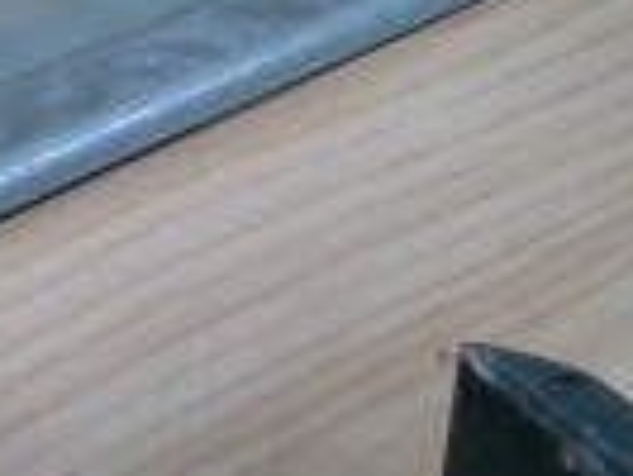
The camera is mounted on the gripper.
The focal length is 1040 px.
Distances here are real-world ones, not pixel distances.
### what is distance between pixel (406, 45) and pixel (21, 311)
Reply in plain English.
Just about 4.1 inches.

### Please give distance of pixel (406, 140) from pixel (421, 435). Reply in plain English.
Somewhere around 2.6 inches.

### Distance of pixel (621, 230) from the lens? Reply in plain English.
Depth: 8.2 inches.

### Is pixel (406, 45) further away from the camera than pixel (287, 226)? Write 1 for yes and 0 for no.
1

